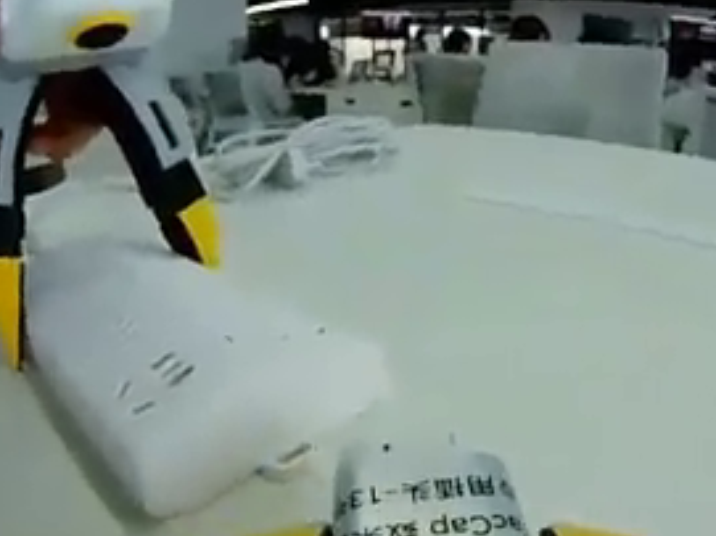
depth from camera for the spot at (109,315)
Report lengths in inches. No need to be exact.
7 in.
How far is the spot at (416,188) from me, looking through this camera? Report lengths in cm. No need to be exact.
51 cm.
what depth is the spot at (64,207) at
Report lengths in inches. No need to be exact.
20 in.
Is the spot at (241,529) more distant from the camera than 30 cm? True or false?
False.
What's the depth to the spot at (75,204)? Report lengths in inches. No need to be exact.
20 in.
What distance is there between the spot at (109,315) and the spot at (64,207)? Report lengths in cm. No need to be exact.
39 cm.
